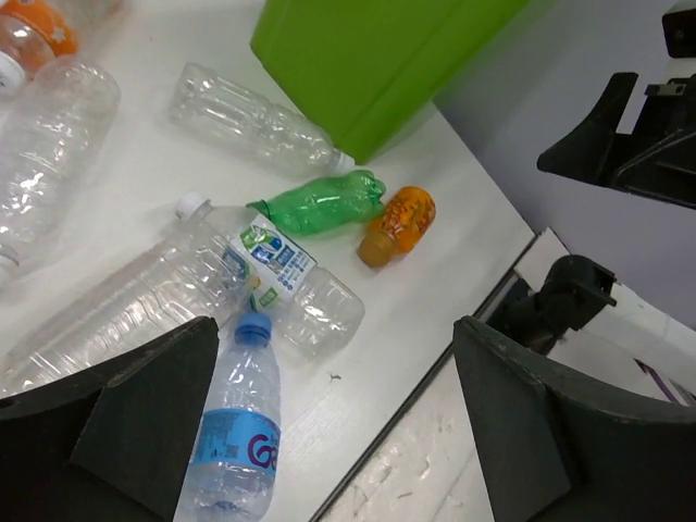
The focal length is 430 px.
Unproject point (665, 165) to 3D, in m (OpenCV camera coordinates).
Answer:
(0.228, -0.074, 0.305)

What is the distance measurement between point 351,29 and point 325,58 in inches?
2.06

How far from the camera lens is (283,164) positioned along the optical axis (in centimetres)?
48.8

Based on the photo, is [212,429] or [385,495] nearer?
[212,429]

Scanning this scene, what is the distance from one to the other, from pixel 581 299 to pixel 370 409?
0.28 metres

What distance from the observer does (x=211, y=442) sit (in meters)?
0.29

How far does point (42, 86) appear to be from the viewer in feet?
1.14

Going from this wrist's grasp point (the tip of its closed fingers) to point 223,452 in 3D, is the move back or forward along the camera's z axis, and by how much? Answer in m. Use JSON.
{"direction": "forward", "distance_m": 0.132}

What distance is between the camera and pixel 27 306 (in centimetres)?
31.1

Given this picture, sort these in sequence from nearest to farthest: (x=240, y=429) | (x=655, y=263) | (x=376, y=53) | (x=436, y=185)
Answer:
(x=240, y=429)
(x=376, y=53)
(x=436, y=185)
(x=655, y=263)

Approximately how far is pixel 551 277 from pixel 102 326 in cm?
49.0

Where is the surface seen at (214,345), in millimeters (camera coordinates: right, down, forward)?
(-47, 27, 145)

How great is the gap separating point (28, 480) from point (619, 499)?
0.09 meters

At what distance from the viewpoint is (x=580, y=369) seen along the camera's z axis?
67.0 cm

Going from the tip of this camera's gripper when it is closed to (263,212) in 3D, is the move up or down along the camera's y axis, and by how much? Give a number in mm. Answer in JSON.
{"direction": "up", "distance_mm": 72}

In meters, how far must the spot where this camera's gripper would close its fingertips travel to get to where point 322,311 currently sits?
0.24

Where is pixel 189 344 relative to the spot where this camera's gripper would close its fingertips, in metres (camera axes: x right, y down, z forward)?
(-0.041, 0.006, -0.025)

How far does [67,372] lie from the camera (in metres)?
0.30

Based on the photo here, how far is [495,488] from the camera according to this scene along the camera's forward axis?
0.346ft

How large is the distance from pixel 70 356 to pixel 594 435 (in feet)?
1.15

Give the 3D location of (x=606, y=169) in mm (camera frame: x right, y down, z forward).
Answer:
(237, -91, 391)

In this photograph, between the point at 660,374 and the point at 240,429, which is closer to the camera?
the point at 240,429

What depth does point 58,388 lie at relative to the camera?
8.1 cm

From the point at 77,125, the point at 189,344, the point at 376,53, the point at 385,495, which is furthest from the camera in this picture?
the point at 376,53

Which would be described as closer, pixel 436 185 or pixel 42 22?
pixel 42 22

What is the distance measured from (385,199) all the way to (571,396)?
53.1 cm

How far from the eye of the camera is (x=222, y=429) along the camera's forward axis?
11.51 inches
